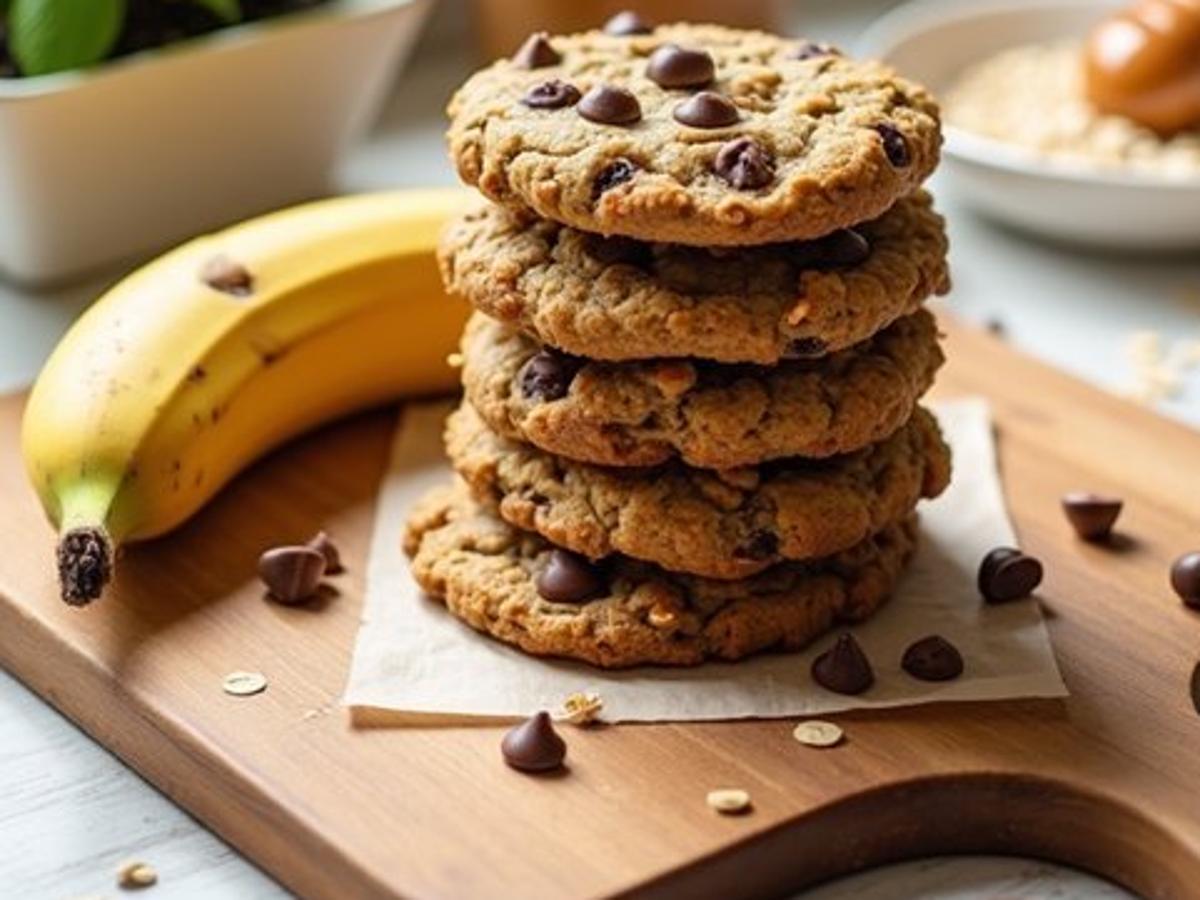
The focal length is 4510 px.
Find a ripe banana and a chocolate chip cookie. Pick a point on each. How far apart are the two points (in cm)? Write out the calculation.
Ripe banana: at (230, 365), depth ≈ 80.0 cm
Chocolate chip cookie: at (639, 592), depth ≈ 74.8 cm
Gap in the image plane ≈ 8.2 cm
Depth gap = 80.0 - 74.8 = 5.2 cm
Distance = √(gap in the image plane² + depth gap²) = √(8.2² + 5.2²) = 9.7 cm
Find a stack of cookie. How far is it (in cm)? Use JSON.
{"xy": [684, 345], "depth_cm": 72.8}
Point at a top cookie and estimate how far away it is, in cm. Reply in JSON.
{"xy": [694, 133], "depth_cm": 74.1}
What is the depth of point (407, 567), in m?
0.778
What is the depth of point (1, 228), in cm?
89.1
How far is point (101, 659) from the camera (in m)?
0.749
